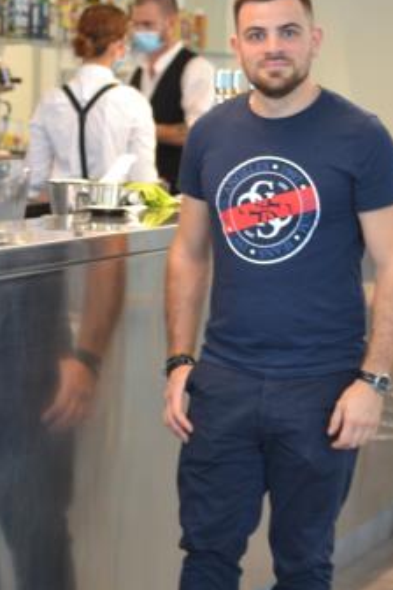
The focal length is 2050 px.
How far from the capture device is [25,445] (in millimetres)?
3876

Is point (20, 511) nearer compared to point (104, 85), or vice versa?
point (20, 511)

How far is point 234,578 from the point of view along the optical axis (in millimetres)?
4174

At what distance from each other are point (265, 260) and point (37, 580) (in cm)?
76

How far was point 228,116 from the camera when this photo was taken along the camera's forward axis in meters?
4.14

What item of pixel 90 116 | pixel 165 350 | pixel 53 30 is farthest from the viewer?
pixel 53 30

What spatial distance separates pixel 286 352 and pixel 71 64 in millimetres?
6604

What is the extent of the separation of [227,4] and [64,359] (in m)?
8.41

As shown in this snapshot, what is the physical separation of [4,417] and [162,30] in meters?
4.74

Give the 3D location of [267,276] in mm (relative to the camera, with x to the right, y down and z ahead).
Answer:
(140, -36, 4037)

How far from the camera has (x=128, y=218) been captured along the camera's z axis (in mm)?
4737

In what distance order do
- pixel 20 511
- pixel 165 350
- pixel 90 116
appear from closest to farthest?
pixel 20 511 → pixel 165 350 → pixel 90 116

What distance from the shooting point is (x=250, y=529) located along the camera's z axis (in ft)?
13.6

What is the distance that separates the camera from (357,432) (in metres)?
3.98

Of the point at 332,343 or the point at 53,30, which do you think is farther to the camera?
the point at 53,30

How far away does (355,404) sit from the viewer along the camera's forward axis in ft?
13.0

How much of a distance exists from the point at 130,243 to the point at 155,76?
4116mm

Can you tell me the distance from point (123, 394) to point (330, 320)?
55cm

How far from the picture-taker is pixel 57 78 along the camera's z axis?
1033 centimetres

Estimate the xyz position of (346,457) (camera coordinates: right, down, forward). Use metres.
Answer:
(0.30, 0.32, 4.11)

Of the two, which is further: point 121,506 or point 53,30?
point 53,30

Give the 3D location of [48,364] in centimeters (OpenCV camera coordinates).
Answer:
(-29, 13, 398)

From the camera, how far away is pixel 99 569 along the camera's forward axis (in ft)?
13.9
